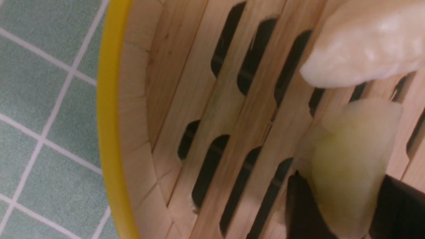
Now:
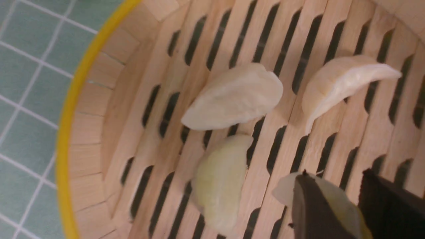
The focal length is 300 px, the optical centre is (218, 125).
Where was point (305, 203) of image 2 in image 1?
on the gripper
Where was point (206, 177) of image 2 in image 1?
[333, 164]
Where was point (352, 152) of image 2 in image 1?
out of view
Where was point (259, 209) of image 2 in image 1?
hidden
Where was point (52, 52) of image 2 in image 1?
out of view
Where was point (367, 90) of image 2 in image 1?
out of view
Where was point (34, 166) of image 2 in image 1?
[27, 118]
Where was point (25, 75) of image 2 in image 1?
out of view
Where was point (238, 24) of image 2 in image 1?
out of view
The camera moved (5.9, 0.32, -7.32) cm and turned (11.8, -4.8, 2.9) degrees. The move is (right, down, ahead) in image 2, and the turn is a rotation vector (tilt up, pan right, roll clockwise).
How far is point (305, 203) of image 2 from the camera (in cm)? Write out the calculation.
In image 1: it moves with the camera, so can't triangulate
Estimated depth ≈ 9.1 cm
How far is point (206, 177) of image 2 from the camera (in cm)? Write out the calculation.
In image 1: (333, 164)
Lens distortion: small
Corrected for the turn = (333, 164) rotated by (-11.8, 4.8, -2.9) degrees = (373, 225)
Parallax in x = 373 - 206 = 167 px
Pixels from centre = 373 - 218 = 155 px
Depth = (focal length × move right - pixels from centre × move ahead) / parallax = (300 × 5.9 - 155 × (-7.32)) / 167 = (1770 - (-1134.6)) / 167 = 2904.6 / 167 = 17.4 cm
